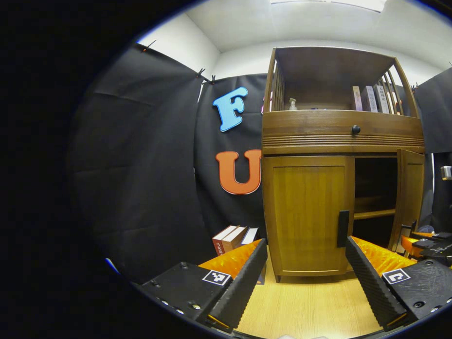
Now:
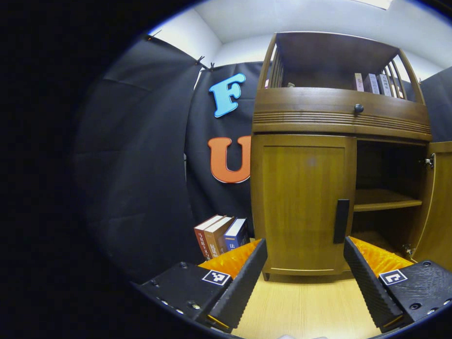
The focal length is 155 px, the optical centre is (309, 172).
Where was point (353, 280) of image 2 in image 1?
[356, 279]
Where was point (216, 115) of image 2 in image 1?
[221, 129]
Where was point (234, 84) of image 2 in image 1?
[237, 98]
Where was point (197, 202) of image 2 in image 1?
[209, 213]
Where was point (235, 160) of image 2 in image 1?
[243, 173]
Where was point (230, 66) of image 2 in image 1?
[231, 79]
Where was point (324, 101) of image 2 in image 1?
[325, 124]
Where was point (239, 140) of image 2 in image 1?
[246, 153]
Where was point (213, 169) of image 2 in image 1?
[222, 181]
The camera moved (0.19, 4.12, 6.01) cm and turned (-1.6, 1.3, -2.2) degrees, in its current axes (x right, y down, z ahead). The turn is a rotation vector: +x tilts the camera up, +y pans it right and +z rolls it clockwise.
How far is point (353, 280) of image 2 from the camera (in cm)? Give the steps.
In image 1: (356, 279)
Lens distortion: too large to triangulate
Depth by eye ≈ 44.1 cm
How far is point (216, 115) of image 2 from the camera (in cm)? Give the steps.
In image 1: (221, 129)
Lens distortion: too large to triangulate
Depth by eye ≈ 77.7 cm
